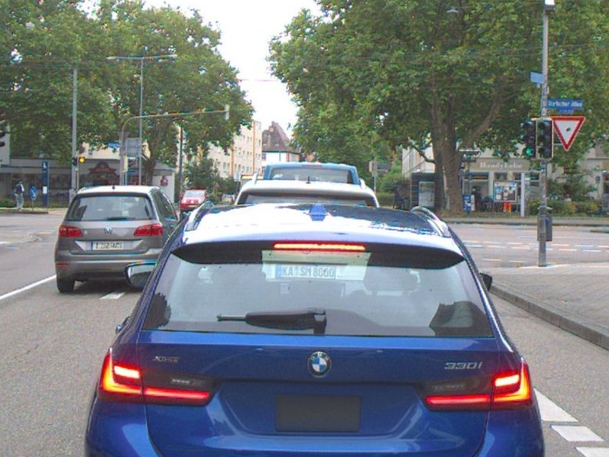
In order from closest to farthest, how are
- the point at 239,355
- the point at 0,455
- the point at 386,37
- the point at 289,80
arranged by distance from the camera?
the point at 239,355
the point at 0,455
the point at 289,80
the point at 386,37

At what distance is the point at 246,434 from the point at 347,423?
35 cm

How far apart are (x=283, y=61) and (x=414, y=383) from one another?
68353 millimetres

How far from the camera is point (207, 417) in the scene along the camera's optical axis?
437 cm

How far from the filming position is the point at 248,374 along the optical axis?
4.40 m

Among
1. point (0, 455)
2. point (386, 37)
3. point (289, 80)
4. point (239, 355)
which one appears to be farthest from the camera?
point (386, 37)

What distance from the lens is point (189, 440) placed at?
4.34m

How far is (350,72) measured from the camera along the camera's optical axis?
69.4 m

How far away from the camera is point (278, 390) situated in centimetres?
429

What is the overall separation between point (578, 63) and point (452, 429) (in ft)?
212

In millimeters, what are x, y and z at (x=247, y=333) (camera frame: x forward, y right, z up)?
(4290, -192, -339)

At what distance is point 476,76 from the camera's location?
69.2m

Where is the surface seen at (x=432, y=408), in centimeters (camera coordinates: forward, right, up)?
(437, 44, -59)

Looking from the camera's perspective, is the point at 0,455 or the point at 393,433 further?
the point at 0,455

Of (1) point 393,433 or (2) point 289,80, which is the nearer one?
(1) point 393,433

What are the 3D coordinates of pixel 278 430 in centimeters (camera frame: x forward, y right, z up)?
(433, -9, -66)

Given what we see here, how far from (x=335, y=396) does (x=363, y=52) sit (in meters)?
66.0

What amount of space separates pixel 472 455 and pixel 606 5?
67423mm

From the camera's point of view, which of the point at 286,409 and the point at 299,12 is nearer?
the point at 286,409

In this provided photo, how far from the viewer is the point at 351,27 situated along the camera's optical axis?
240ft

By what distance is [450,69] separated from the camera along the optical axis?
6998 cm

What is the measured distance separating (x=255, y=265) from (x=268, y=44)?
69.1 m

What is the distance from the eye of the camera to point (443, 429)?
173 inches
